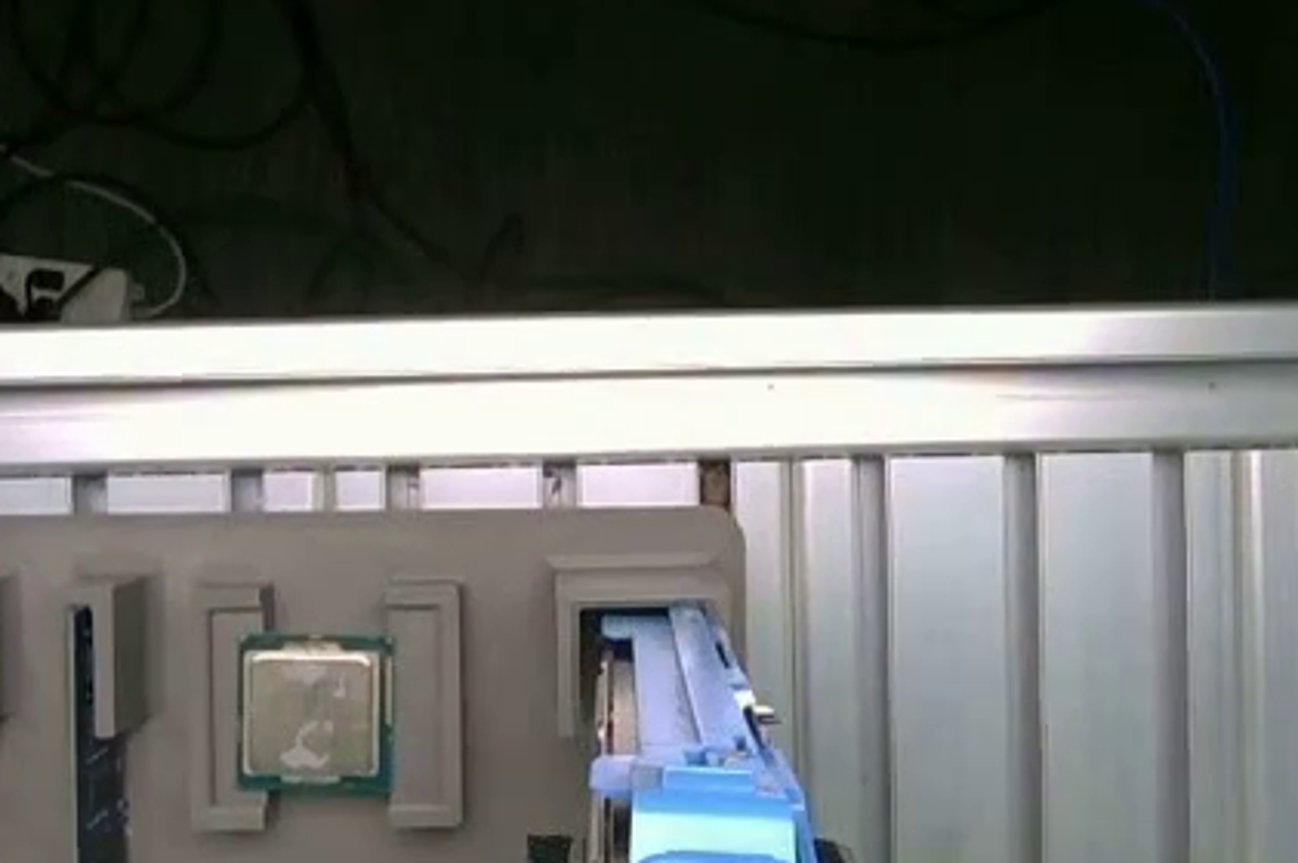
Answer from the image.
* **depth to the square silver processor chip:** 11 in
